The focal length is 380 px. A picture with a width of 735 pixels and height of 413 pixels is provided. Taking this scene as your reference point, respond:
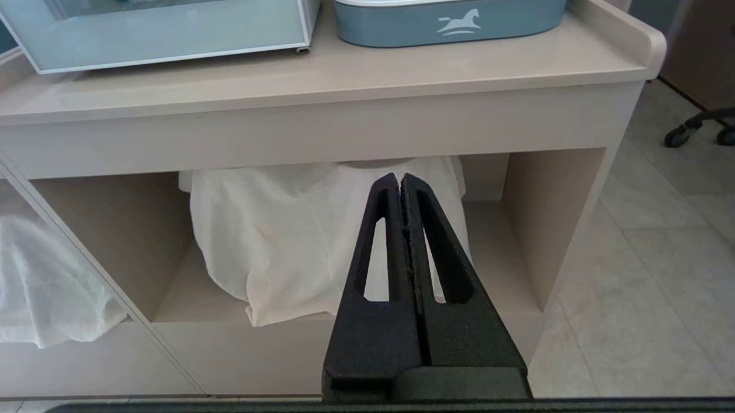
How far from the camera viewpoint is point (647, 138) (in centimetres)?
177.5

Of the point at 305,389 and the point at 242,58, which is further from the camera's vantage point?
the point at 305,389

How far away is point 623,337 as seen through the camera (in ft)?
3.642

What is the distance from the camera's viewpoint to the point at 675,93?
200.9cm

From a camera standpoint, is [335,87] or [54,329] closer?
[335,87]

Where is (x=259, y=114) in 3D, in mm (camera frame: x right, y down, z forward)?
(-130, -111, 459)

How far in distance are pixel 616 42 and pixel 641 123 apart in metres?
1.761

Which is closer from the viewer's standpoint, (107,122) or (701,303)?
(107,122)

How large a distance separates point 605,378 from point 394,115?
102.2cm

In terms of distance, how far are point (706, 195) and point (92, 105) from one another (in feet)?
6.439

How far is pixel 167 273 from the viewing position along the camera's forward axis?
2.866 ft

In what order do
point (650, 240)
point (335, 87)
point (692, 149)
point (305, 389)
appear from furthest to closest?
point (692, 149)
point (650, 240)
point (305, 389)
point (335, 87)

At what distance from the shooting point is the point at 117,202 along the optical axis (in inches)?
28.77

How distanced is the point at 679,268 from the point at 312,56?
1.408 m

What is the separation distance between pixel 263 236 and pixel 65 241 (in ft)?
1.065

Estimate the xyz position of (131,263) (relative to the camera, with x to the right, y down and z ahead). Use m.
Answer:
(-0.474, 0.115, 0.764)

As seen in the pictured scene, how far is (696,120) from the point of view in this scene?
66.76 inches

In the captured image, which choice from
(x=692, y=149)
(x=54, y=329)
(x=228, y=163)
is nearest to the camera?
(x=228, y=163)

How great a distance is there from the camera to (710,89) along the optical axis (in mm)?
1871

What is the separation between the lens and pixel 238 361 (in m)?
0.915

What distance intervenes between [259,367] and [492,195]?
72.6cm

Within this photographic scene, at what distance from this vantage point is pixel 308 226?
0.714m

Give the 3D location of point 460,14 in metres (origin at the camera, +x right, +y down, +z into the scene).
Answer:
(0.120, -0.247, 0.490)
